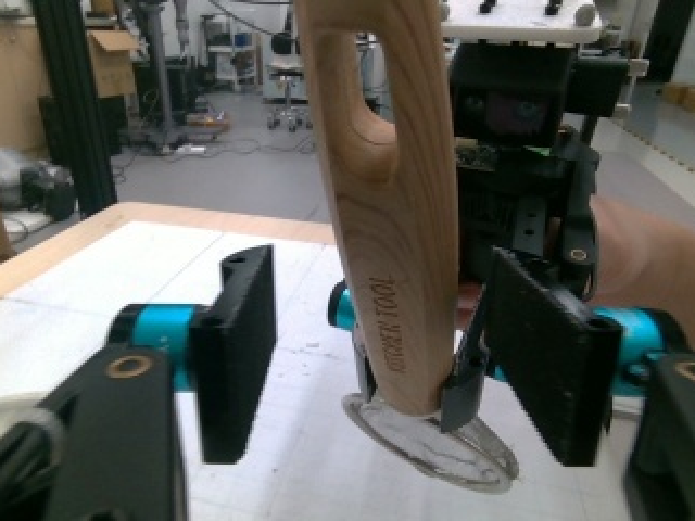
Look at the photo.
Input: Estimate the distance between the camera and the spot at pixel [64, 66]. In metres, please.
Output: 1.16 meters
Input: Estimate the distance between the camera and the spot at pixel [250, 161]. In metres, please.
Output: 3.10 meters
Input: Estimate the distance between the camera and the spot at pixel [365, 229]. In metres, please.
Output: 0.09 meters
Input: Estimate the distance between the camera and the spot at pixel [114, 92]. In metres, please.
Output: 3.00 meters
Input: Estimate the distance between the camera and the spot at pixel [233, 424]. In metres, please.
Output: 0.08 meters
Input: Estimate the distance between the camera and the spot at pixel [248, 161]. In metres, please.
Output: 3.10 meters
